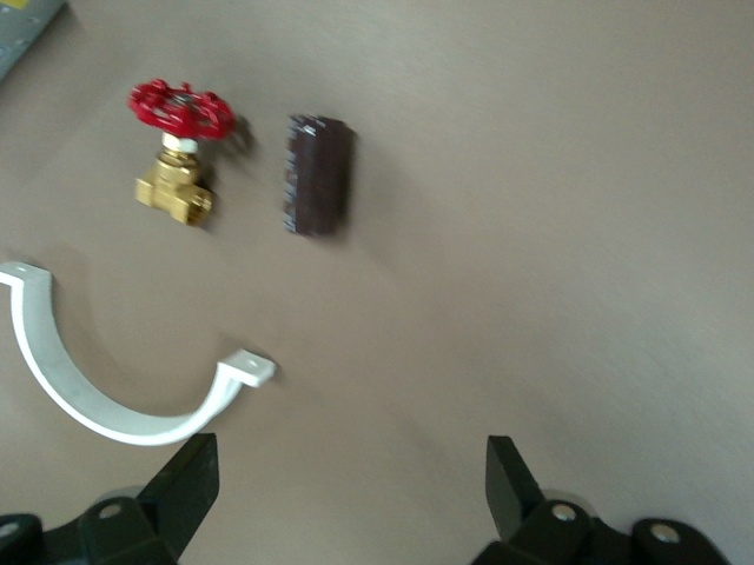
**Moving from the white clamp to the brown component, does the horizontal pixel coordinate increase?**
yes

**If the photo were flipped horizontally, which side would the red-handled brass valve be on, right or left?**
right

**If a strip of tape covers one side edge of the picture far enough to hide the brown component but not the white clamp, which edge is it on: right or left?**
right

**If the items were listed from top to bottom as they appear in the image, would the brown component come before the white clamp?**
yes

**Rotate this image 180 degrees: would the red-handled brass valve then appear lower than the white clamp?**
yes

